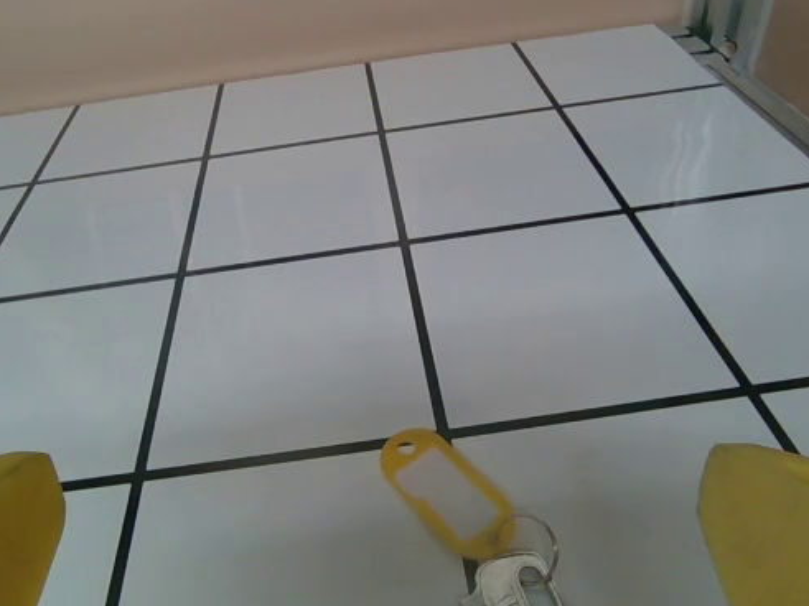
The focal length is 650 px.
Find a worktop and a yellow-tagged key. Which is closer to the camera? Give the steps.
Worktop: at (300, 320), depth ≈ 25.7 cm
Yellow-tagged key: at (452, 493), depth ≈ 19.2 cm
Depths: 19.2 < 25.7
Answer: yellow-tagged key
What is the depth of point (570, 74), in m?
0.393
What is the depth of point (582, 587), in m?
0.168
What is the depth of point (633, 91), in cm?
36.8
